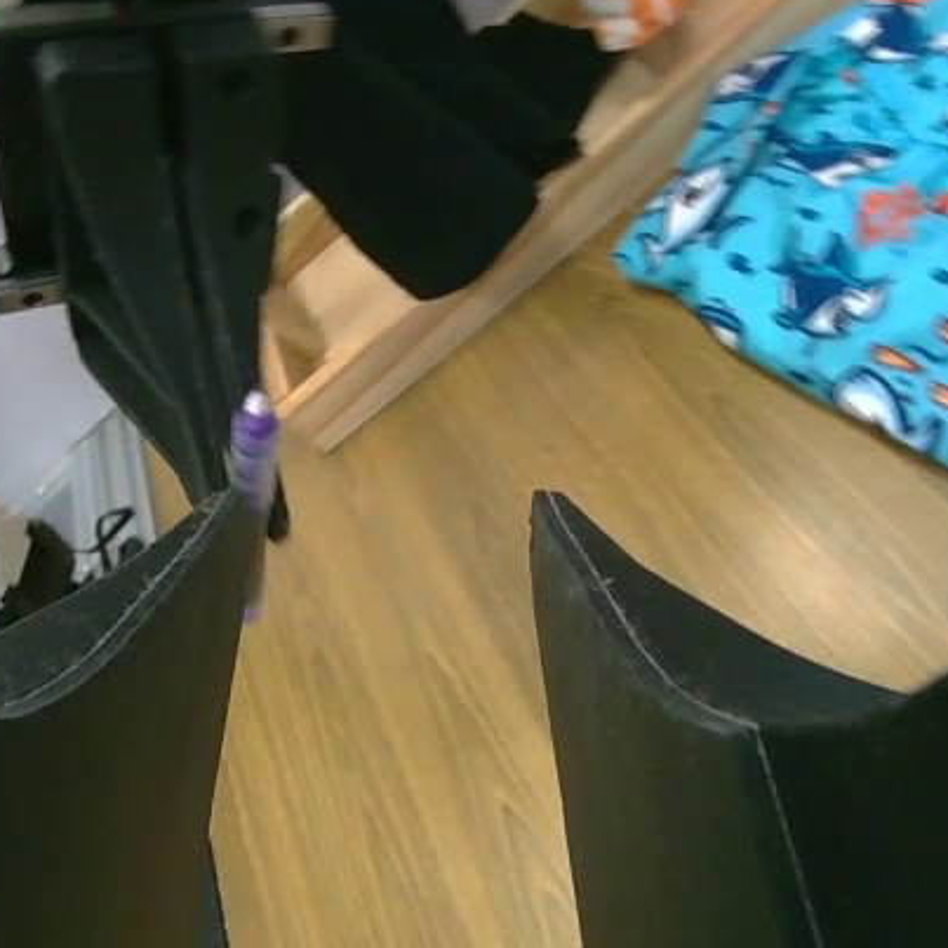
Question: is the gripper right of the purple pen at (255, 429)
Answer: Yes

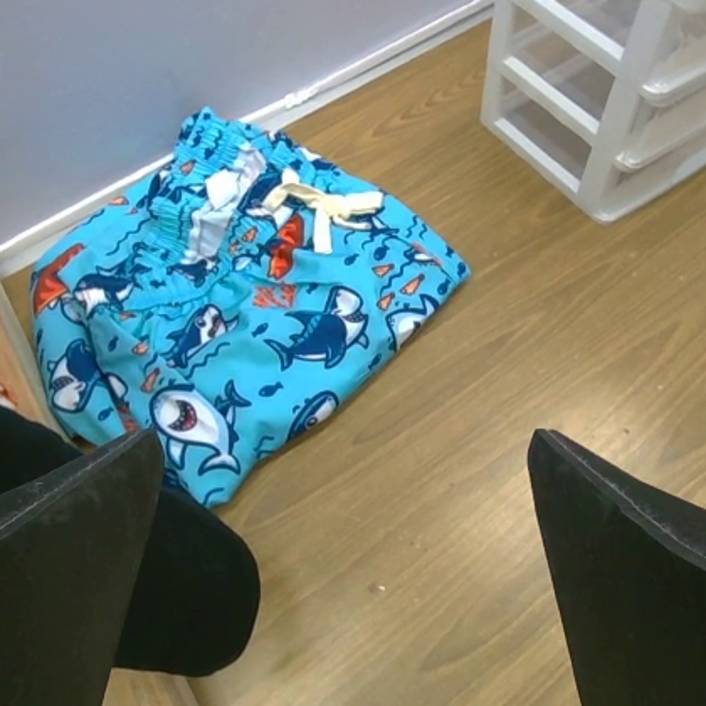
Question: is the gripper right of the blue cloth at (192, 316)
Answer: Yes

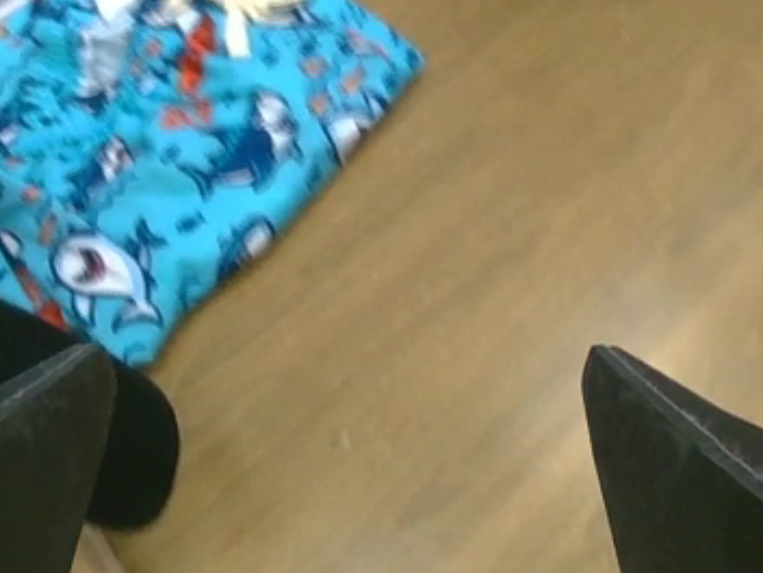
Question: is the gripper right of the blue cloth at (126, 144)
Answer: Yes

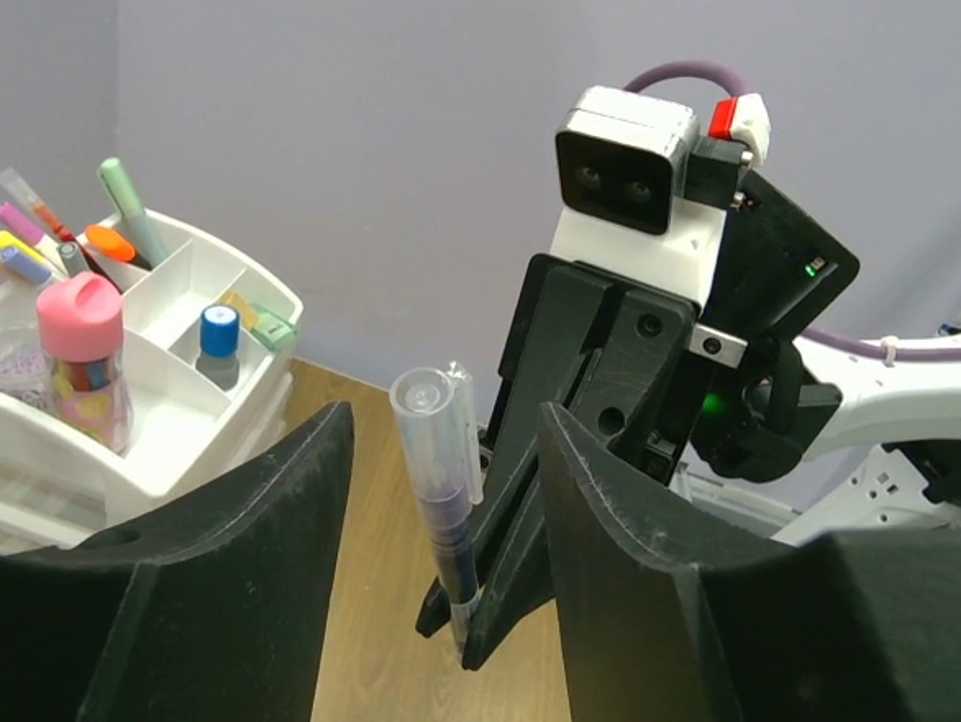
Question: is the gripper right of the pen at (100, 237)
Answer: Yes

